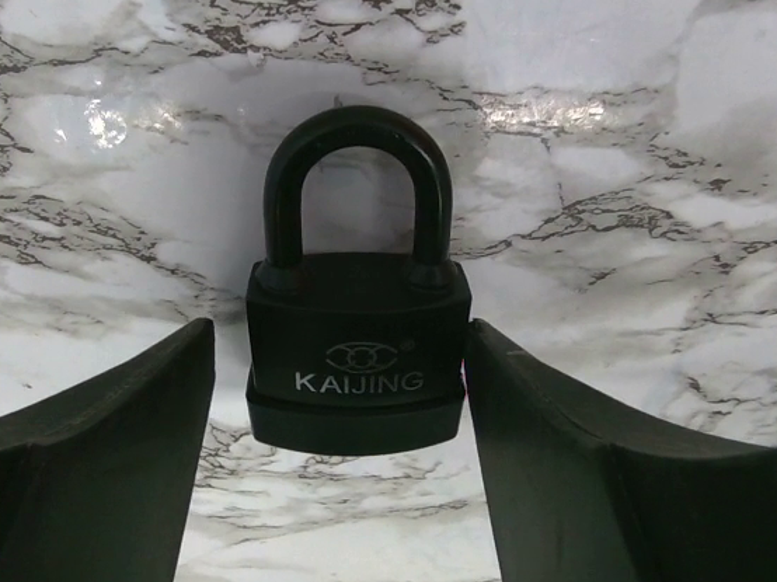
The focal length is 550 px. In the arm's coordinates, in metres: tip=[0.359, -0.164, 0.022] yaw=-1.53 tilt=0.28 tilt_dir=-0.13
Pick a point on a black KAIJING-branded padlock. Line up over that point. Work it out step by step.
Black KAIJING-branded padlock: pixel (358, 341)
Where the gripper would land: (340, 331)
Offset right in the picture ≈ 0.005 m
Offset up in the picture ≈ 0.015 m
Picture right, in the arm's axes = (cos(yaw), sin(yaw)) = (cos(-1.53), sin(-1.53)) = (0.041, -0.999)
Picture up, in the arm's axes = (-sin(yaw), cos(yaw)) = (0.999, 0.041)
Move = offset right · picture right + offset up · picture up = 0.005 · (0.041, -0.999) + 0.015 · (0.999, 0.041) = (0.015, -0.004) m
Goal = tip + move = (0.359, -0.164) + (0.015, -0.004) = (0.374, -0.168) m
Length of the move = √(0.015² + (-0.004)²) = 0.016 m
Already lined up (within 0.02 m)? 0.016 < 0.02, so yes
